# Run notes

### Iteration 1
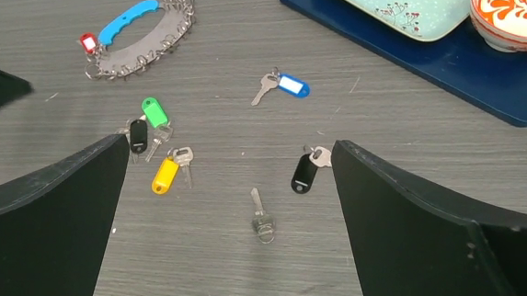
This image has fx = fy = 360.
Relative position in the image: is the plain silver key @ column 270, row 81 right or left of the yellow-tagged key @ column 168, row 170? right
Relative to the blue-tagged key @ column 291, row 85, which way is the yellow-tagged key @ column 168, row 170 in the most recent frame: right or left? left
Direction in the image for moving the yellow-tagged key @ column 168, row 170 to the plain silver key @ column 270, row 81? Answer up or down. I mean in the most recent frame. up

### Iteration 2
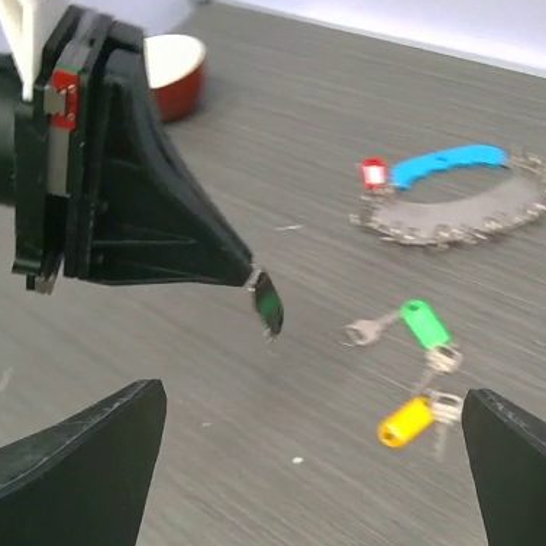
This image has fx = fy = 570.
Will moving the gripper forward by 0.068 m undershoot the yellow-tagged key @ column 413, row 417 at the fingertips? yes
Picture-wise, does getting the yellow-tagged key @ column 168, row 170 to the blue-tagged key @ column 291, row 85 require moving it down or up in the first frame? up
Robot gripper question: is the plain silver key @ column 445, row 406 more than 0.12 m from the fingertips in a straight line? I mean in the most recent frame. yes
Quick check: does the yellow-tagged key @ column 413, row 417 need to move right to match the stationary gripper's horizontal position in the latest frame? no
